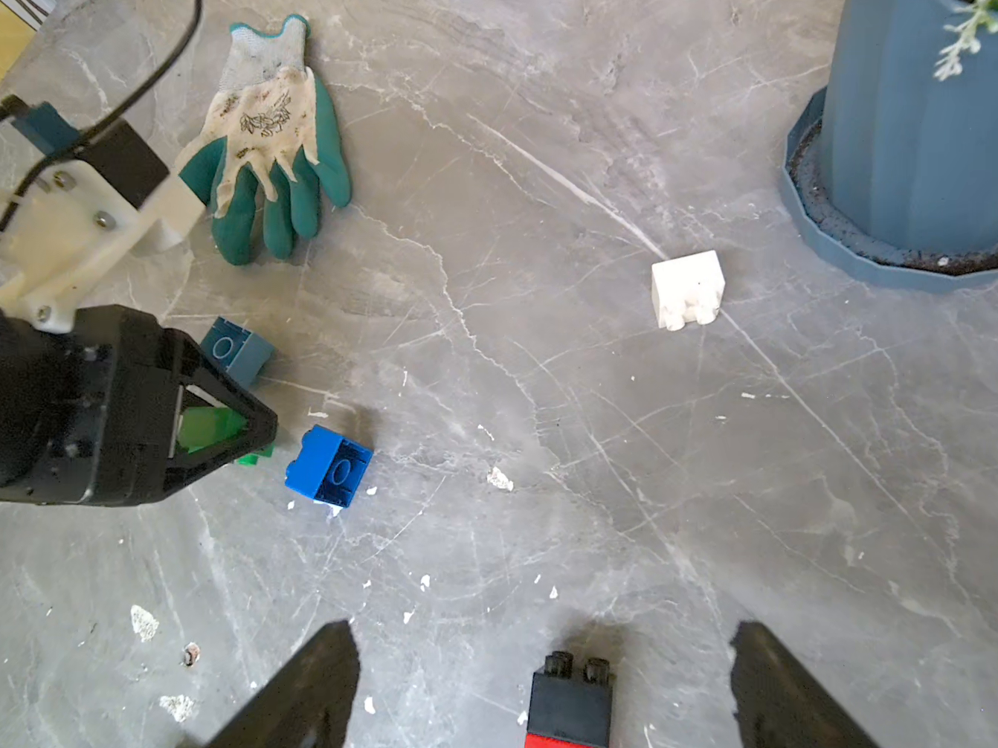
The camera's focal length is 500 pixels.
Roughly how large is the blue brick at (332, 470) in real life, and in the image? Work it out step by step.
Actual size ≈ 3.8 cm
Edge pixels: (299, 454), (360, 483)
Apparent size = √((360 − 299)² + (483 − 454)²) = 68 px
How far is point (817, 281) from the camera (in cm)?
27.4
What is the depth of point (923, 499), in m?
0.23
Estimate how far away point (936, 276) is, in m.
0.25
